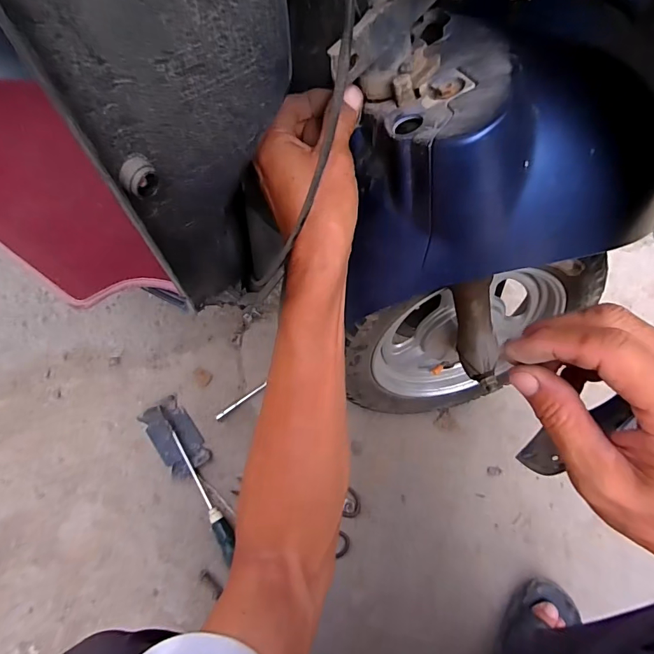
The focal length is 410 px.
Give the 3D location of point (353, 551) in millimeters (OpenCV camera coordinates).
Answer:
(41, 354, 647)

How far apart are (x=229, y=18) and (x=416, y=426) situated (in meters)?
0.653

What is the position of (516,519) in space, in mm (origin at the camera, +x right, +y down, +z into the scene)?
(310, 316, 670)

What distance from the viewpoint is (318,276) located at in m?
0.287

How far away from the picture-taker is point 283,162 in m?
0.283

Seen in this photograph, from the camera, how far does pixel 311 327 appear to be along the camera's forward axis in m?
0.299

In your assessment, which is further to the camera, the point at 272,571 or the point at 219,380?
the point at 219,380

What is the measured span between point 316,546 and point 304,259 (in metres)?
0.228

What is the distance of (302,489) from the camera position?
321 mm

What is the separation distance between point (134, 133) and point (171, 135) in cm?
1.8

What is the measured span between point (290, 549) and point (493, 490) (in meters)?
0.488

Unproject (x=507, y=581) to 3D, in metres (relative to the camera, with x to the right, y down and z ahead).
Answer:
(0.276, 0.389, 0.627)

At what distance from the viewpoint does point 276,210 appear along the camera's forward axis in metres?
0.301

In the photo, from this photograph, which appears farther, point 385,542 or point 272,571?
point 385,542

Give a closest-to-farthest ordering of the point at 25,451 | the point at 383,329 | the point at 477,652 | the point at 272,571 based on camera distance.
the point at 272,571 → the point at 383,329 → the point at 477,652 → the point at 25,451

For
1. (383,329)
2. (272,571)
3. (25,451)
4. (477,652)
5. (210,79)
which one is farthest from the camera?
(25,451)

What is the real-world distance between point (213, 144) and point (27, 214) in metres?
0.441

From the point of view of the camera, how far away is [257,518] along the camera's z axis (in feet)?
1.049

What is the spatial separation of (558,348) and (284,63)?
0.677ft

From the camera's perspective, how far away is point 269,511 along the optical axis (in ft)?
1.048

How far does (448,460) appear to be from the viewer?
2.305ft

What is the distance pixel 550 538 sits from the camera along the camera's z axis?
0.659 metres
